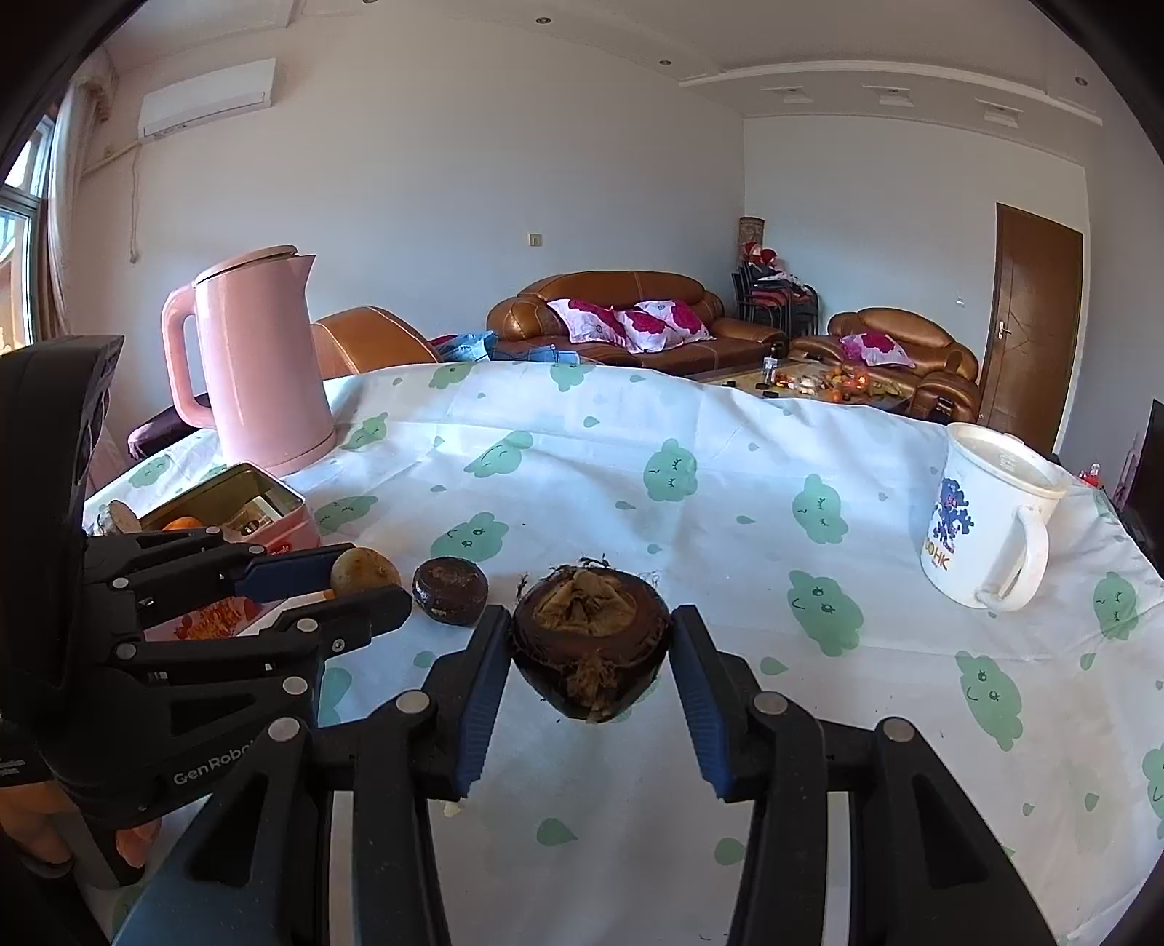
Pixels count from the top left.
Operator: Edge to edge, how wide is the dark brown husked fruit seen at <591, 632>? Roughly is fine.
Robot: Around 0.04 m, I'd say.
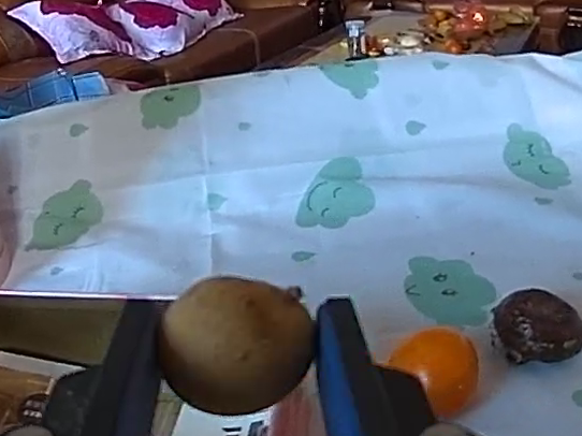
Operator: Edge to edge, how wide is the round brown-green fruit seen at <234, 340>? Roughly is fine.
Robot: Around 0.03 m, I'd say.
